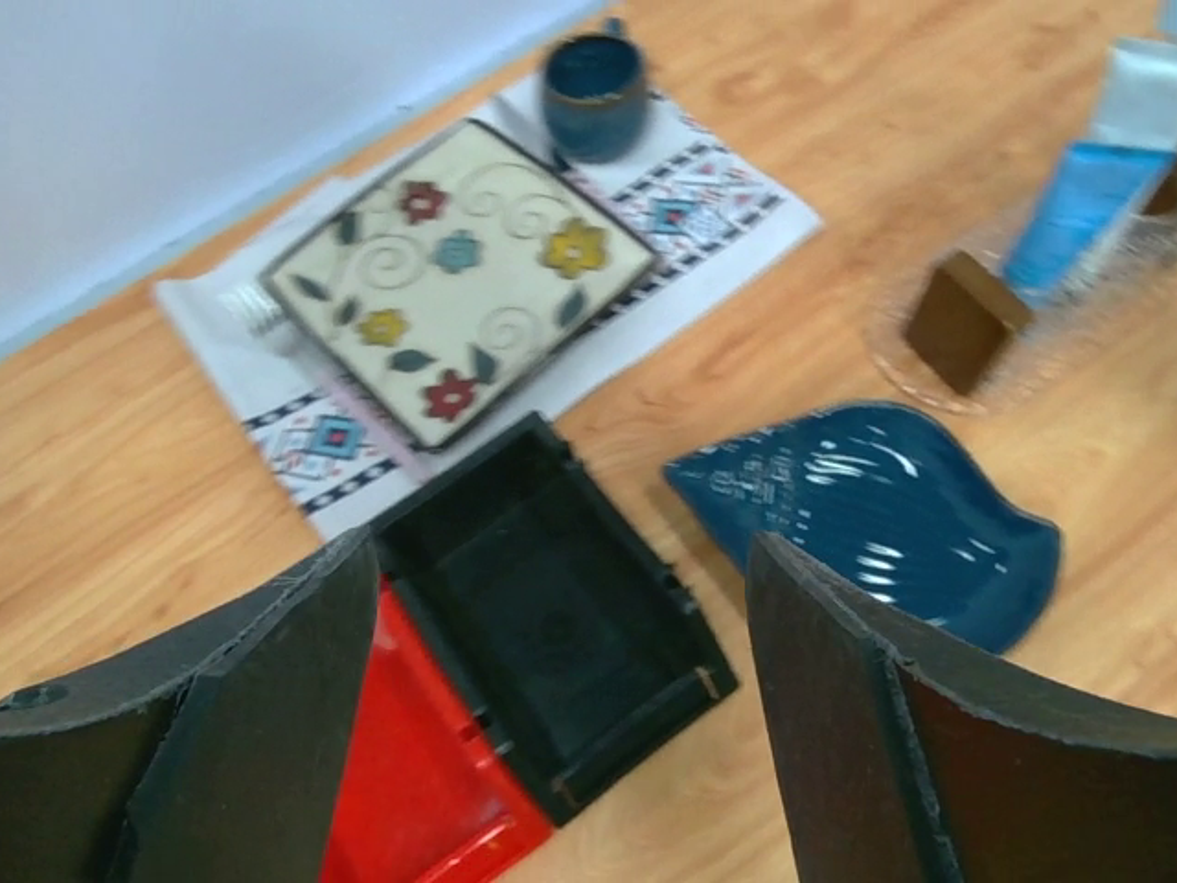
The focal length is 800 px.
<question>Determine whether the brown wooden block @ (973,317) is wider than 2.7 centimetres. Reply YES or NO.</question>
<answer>YES</answer>
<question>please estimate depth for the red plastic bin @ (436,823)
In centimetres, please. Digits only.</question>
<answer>42.8</answer>
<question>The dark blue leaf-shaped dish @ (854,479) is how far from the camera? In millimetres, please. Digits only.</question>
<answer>459</answer>
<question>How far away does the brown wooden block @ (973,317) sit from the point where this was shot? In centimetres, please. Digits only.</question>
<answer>44.6</answer>
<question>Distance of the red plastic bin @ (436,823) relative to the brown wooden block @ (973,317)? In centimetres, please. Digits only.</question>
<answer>40.9</answer>
